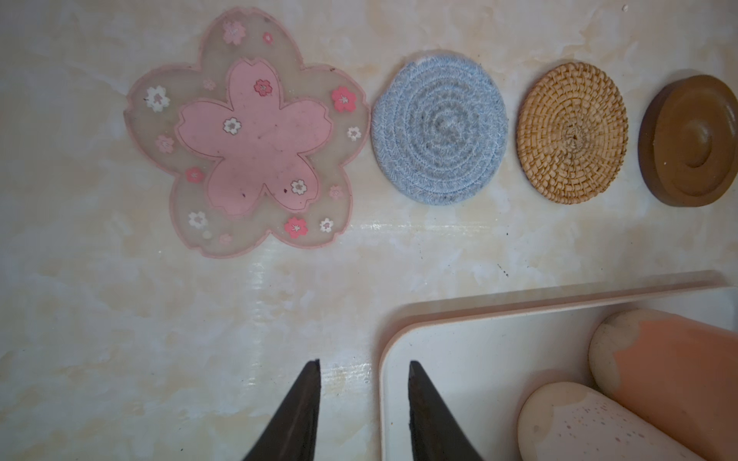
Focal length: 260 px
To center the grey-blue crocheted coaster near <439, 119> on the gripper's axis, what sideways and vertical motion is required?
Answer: 5.6 centimetres to the right; 6.8 centimetres up
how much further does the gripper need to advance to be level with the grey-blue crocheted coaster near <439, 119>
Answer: 14.4 centimetres
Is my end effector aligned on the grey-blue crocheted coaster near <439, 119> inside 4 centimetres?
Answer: Nope
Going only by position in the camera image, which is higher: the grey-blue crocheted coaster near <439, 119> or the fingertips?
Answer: The grey-blue crocheted coaster near <439, 119>
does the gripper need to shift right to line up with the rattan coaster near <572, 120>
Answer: Yep
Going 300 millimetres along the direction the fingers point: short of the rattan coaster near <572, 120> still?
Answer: Nope
